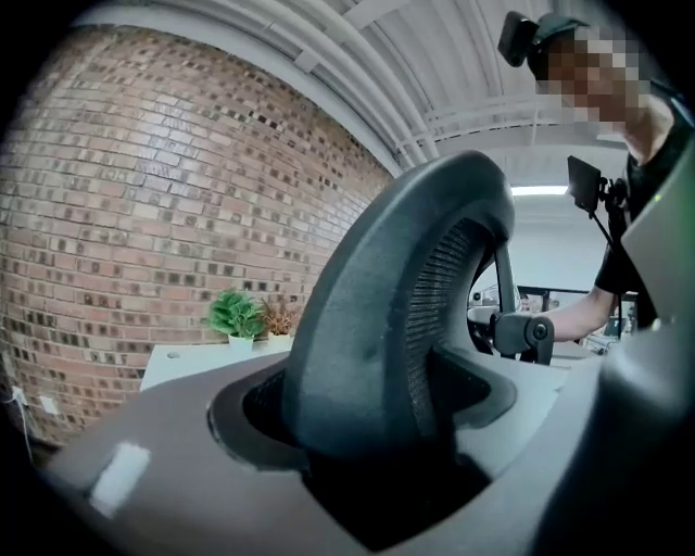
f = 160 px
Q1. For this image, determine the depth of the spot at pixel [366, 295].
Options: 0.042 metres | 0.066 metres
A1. 0.066 metres

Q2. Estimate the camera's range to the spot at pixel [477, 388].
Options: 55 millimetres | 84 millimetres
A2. 55 millimetres

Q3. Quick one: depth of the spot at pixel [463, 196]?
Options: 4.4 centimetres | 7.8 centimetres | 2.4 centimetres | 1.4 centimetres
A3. 7.8 centimetres

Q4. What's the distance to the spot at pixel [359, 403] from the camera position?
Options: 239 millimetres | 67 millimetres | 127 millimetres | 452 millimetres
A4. 67 millimetres

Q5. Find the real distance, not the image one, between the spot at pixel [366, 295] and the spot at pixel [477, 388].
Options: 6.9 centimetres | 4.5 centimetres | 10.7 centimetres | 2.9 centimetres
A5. 6.9 centimetres

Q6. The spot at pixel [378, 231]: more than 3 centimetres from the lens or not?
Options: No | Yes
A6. Yes

